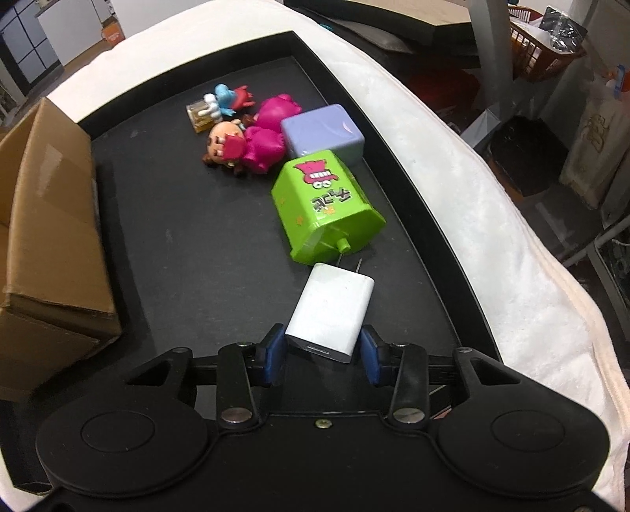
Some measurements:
1. In this gripper camera view, is the white charger narrow enough to fit between fingers that open to 0.7 inches? Yes or no?
No
2. Which side of the red basket near (534, 63) is the white charger on in the image, left or right?
Left
3. The green block near (327, 214) narrower than 0.94 inches? Yes or no?
No
4. In the photo, is the red basket near (534, 63) right or left of the green block near (327, 214)?
Right
5. I'm trying to figure out the layout here. Is the black tray near (204, 274) on the left or the right of the green block near (327, 214) in the photo?
Left
6. Which way does the red basket near (534, 63) need to move relative to the camera to reach the green block near (327, 214), farther or closer?
Closer
7. The black tray near (204, 274) doesn't move, so does the red basket near (534, 63) have to travel farther from the camera or closer to the camera to get to it?
Closer
